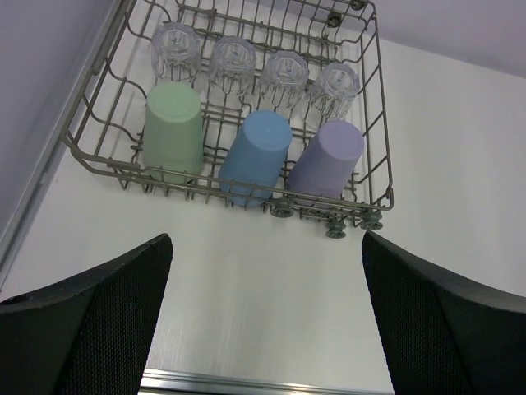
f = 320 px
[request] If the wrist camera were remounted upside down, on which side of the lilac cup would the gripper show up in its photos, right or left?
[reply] Right
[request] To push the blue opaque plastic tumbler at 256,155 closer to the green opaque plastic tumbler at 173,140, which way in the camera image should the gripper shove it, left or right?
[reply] Left
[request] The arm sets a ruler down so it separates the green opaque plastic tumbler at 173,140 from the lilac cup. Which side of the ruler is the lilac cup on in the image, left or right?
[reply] Right
